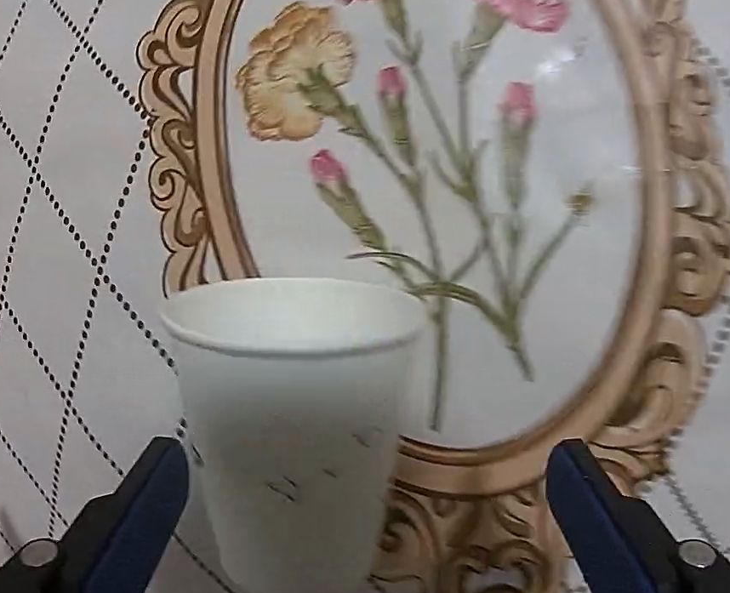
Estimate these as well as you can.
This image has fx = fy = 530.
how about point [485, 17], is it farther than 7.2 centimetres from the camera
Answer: yes
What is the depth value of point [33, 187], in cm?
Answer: 20.0 centimetres
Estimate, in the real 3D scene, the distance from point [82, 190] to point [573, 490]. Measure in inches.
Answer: 8.2 inches
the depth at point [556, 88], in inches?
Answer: 6.3 inches
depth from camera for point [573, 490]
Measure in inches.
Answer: 3.7 inches
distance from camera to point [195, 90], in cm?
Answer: 18.2 centimetres
